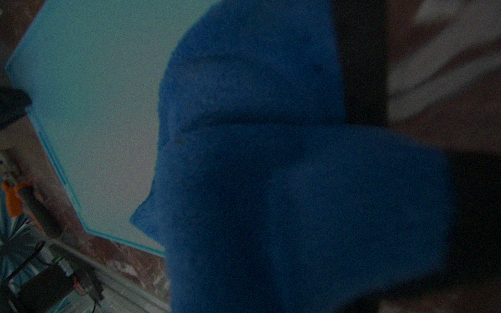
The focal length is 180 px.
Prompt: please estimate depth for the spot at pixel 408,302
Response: approximately 7.5 cm

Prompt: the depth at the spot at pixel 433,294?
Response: approximately 6.9 cm

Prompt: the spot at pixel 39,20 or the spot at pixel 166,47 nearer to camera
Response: the spot at pixel 166,47

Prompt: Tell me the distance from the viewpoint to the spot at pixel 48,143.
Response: approximately 20.8 cm

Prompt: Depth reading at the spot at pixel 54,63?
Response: approximately 14.1 cm

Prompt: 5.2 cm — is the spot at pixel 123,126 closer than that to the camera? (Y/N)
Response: N

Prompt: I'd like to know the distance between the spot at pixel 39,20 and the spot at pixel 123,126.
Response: approximately 10.0 cm

